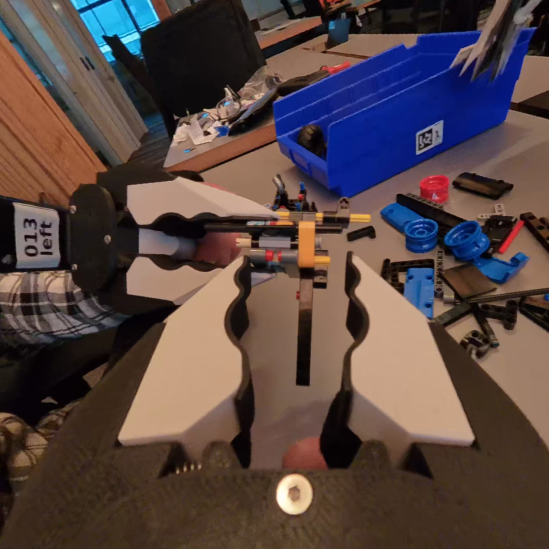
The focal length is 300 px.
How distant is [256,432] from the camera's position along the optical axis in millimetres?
219

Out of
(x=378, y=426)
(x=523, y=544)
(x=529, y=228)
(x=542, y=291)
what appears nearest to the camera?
(x=523, y=544)

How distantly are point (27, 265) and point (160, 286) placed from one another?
0.09 meters

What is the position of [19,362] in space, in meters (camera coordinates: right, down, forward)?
(-0.343, 0.123, 0.437)

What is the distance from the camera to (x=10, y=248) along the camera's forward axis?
0.19 metres

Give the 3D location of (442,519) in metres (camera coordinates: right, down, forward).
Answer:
(0.027, 0.038, 0.043)

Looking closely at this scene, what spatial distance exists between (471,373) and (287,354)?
19.8 centimetres

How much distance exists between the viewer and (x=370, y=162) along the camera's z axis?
0.38m

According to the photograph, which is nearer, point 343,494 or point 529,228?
point 343,494

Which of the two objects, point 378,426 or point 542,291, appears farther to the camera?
point 542,291

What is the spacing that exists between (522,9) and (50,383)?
644 millimetres

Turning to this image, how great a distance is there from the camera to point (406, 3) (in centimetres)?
198.7

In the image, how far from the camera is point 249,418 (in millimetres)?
77

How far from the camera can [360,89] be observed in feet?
1.70

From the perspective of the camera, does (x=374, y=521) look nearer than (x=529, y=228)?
Yes

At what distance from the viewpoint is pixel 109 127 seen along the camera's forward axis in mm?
4382

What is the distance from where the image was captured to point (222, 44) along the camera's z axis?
955 millimetres

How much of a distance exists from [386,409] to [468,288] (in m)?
0.22

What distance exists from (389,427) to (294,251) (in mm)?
102

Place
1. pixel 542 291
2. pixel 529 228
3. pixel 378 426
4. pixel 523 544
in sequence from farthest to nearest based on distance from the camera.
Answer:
pixel 529 228, pixel 542 291, pixel 378 426, pixel 523 544

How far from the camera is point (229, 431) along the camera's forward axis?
0.07 m

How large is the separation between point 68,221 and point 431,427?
0.25 m

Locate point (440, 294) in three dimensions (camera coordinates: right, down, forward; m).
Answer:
(0.142, 0.017, 0.240)
